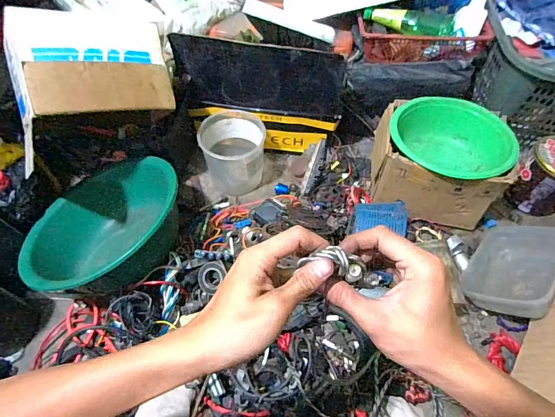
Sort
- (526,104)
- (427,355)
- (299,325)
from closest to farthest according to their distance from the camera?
(427,355), (299,325), (526,104)

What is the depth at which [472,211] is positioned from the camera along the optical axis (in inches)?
33.74

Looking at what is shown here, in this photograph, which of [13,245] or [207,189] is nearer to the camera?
[13,245]

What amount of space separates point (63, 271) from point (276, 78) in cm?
66.8

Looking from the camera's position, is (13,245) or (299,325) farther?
(13,245)

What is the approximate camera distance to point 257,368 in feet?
2.217

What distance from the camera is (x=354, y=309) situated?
281 millimetres

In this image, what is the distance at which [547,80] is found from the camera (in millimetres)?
804

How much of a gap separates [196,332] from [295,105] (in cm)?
76.4

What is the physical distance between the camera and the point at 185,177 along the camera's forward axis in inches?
40.24

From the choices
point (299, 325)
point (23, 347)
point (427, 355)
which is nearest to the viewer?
point (427, 355)

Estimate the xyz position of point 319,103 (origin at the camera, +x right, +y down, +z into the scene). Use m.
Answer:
(0.106, -0.265, 0.913)

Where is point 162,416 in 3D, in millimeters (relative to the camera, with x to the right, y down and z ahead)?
(-209, 377, 649)

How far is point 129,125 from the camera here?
2.900ft

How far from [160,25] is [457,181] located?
2.723ft

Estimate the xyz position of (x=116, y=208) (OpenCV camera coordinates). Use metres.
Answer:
(-0.413, -0.001, 0.923)

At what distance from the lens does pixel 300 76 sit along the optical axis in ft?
2.794

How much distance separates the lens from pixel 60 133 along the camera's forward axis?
858 millimetres

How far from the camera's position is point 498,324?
79.3 cm

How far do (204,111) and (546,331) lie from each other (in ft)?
2.997

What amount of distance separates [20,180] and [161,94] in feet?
1.198

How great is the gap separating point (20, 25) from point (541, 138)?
1187mm

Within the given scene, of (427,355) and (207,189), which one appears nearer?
(427,355)
